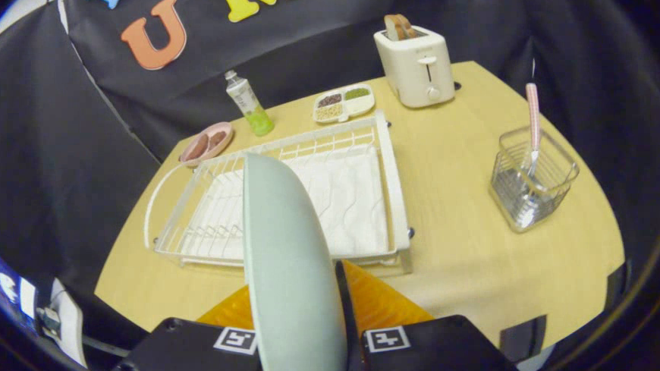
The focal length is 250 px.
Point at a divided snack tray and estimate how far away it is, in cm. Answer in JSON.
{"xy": [344, 103], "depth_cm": 64.9}
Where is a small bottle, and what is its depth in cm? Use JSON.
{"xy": [248, 103], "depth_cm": 61.2}
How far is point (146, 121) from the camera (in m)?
0.927
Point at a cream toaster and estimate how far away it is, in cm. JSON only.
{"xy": [416, 66], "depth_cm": 41.8}
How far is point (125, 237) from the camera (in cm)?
57.0
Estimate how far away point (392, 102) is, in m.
0.583
